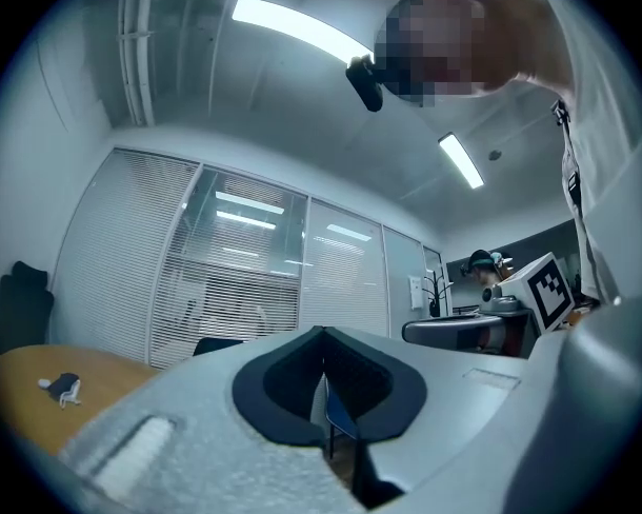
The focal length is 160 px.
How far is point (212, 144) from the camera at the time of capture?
1.155 metres

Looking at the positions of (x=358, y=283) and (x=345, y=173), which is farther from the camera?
(x=345, y=173)

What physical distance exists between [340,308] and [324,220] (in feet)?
2.842

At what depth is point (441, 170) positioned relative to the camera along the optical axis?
2.061 meters

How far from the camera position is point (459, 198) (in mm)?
2451

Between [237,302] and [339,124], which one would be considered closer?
[237,302]

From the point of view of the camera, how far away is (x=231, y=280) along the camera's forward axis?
1.053 m

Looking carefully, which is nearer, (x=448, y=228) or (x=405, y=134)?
(x=405, y=134)

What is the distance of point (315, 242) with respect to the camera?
4.800 feet

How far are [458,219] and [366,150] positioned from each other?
2566 mm

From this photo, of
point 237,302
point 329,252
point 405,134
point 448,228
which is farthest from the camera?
point 448,228

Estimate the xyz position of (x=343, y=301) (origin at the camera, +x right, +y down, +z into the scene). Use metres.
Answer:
(0.212, 0.420, 1.450)

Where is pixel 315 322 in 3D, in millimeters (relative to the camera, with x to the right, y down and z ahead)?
(-47, 546, 1262)

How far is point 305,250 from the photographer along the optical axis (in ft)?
4.569

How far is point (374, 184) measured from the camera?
2.180 meters

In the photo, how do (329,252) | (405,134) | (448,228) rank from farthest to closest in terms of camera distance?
(448,228) > (405,134) > (329,252)

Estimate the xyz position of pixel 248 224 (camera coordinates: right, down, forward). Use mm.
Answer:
(-587, -260, 1210)

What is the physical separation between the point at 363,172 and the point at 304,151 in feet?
3.067

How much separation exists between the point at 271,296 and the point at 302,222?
722 mm

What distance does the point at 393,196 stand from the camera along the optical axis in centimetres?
236.6

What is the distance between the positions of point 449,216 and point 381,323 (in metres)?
2.981

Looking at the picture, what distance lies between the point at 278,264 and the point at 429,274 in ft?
8.204

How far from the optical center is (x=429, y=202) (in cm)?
282.8
